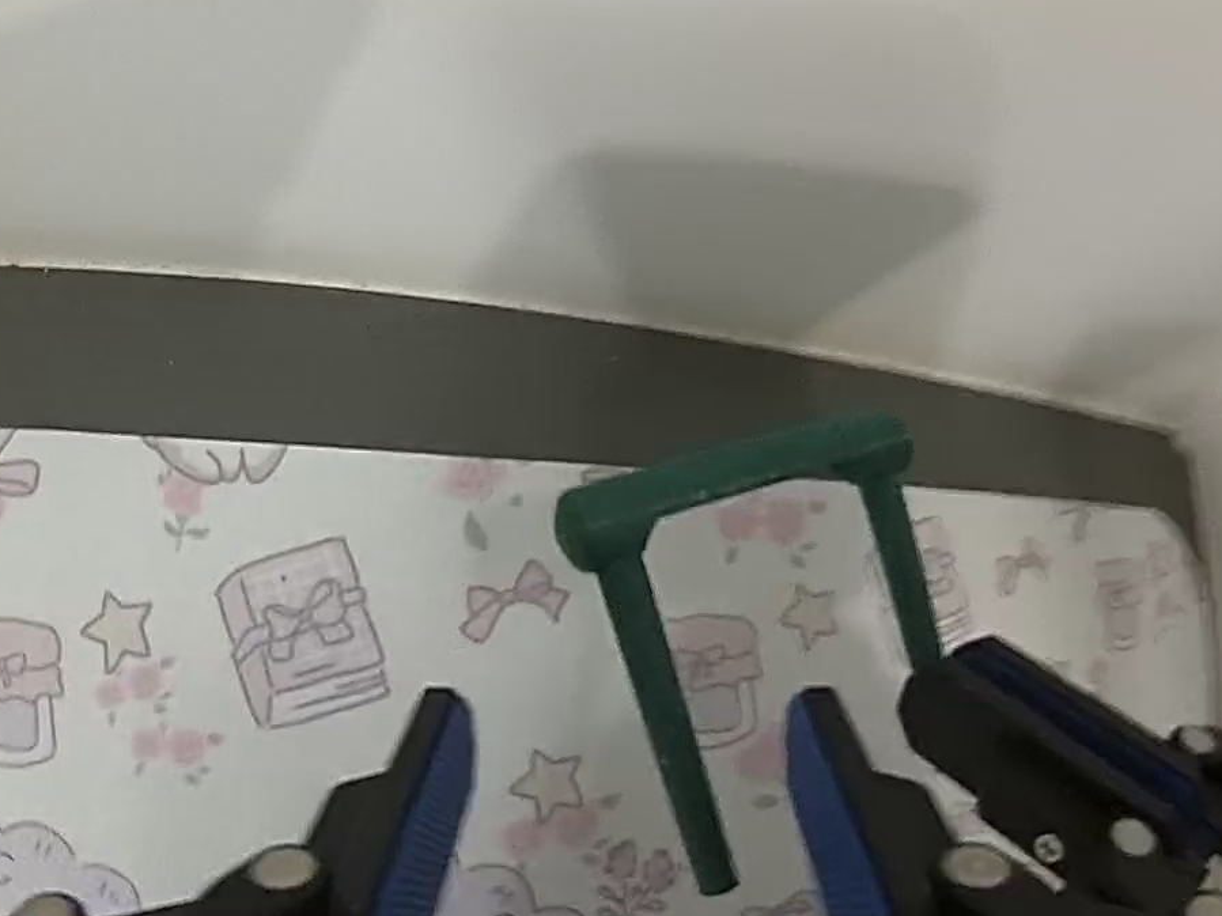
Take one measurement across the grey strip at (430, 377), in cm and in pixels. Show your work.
Real size ≈ 4.0 cm
Opposite edges: (424, 451), (437, 301)
Apparent size = √((437 − 424)² + (451 − 301)²) = 151 px
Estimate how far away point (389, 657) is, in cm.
19.4
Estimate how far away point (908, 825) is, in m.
0.091
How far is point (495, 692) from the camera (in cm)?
20.1
